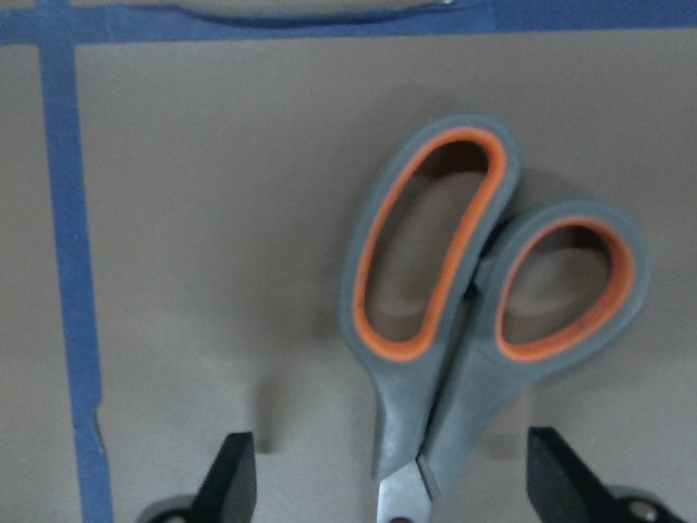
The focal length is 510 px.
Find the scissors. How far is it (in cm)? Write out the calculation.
Pixel: (437, 408)
Edge pixels: (357, 221), (521, 388)
Size in the image = √((521 − 357)² + (388 − 221)²) = 234 px
Physical size ≈ 6.6 cm
Depth = focal length × physical size / size in the image = 510 × 6.6 / 234 = 14.4 cm
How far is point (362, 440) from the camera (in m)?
0.154
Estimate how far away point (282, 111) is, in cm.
14.0
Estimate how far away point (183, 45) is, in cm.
13.8
